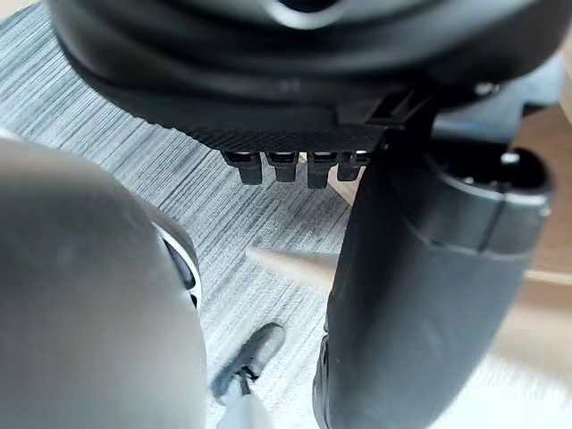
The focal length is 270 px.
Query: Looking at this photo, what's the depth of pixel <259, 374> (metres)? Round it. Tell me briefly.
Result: Pixel <259, 374> sits about 0.56 m away.
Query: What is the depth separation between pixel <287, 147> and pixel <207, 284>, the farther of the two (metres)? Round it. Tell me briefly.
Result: That's about 0.47 m.
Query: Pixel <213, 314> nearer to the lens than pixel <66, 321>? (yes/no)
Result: no
